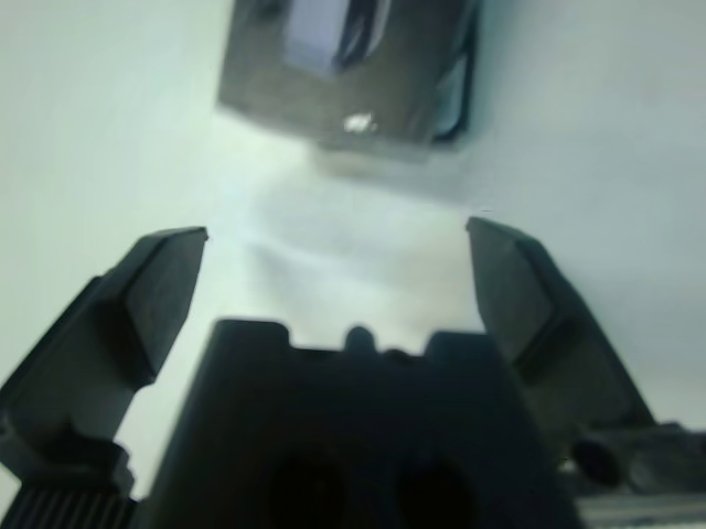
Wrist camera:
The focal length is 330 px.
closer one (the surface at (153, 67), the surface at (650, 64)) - the surface at (650, 64)
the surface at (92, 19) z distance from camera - 0.119 metres
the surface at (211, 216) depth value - 0.122 metres
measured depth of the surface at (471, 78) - 0.099 metres
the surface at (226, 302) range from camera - 0.128 metres
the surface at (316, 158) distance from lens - 0.112 metres
